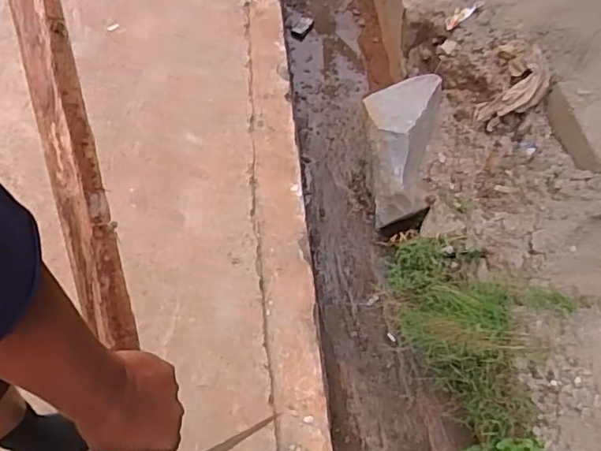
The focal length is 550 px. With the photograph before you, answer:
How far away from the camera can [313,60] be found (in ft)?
8.054

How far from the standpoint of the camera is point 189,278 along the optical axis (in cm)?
132.3

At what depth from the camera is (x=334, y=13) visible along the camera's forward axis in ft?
8.435

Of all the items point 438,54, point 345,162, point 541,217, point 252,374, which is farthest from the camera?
point 345,162

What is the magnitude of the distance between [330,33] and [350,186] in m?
0.834

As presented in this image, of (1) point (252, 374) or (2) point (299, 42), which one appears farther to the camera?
(2) point (299, 42)

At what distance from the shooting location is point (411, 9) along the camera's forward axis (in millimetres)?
2099

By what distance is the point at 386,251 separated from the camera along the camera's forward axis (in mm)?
1907

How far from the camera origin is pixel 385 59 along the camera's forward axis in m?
2.309

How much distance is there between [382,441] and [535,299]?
63.5 cm

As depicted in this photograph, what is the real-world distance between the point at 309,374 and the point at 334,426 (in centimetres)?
54.4

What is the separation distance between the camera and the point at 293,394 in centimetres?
119.1

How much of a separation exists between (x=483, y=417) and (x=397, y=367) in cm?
44.8

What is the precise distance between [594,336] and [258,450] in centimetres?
75.5

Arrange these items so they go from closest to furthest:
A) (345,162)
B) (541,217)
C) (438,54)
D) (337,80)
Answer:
(541,217) → (438,54) → (345,162) → (337,80)

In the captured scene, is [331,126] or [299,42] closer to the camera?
[331,126]

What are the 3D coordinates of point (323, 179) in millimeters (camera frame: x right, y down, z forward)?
(90, -178, 2126)

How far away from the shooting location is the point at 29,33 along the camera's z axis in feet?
1.583

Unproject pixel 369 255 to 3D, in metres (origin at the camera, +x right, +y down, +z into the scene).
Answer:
(0.239, 0.105, 1.917)

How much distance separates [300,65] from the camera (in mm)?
2446

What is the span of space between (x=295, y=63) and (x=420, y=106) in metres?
0.879

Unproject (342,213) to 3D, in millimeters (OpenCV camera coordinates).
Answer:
(156, -45, 2037)

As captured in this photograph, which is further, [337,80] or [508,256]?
[337,80]
